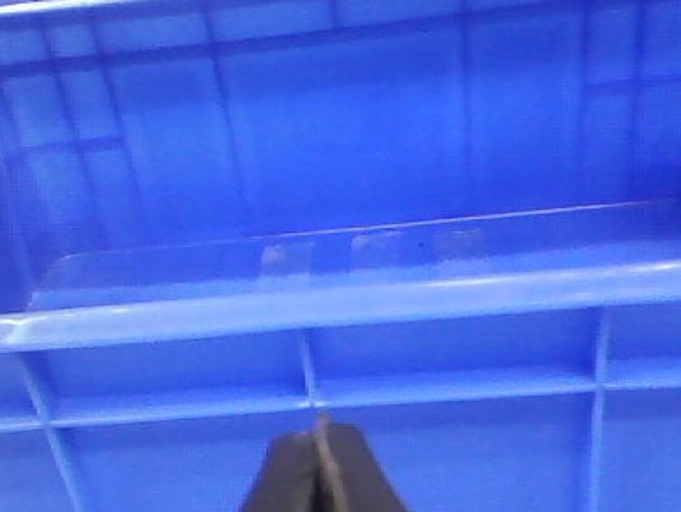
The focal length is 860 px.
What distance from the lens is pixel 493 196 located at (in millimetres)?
515

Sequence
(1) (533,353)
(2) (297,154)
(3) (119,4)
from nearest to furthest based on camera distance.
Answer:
(1) (533,353) → (3) (119,4) → (2) (297,154)

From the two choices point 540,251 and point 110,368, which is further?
point 540,251

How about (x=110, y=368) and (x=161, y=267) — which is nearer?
(x=110, y=368)

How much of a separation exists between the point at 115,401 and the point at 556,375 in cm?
10.7

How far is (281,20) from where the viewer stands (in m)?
0.463

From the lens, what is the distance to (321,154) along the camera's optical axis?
50.2 centimetres

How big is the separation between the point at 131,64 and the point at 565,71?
238mm

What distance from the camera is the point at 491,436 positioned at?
0.715ft

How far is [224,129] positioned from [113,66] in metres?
0.070

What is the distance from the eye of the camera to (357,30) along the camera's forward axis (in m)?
0.465

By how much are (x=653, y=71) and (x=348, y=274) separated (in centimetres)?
19.8

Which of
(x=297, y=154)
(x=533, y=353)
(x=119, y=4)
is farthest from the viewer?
(x=297, y=154)

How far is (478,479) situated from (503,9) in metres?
0.304

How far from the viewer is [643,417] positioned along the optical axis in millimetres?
214

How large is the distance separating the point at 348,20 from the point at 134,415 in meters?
0.307

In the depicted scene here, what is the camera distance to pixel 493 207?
518 millimetres

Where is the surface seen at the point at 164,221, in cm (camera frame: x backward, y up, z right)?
(-52.6, 2.1, -10.8)

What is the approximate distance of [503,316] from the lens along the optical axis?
19.7cm

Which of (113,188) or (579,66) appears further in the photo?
(113,188)

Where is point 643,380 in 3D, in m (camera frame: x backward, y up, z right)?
(-0.205, -0.029, 0.071)

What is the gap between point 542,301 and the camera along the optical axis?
191mm

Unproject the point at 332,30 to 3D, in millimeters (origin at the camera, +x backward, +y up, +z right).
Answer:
(-465, 121, -4)
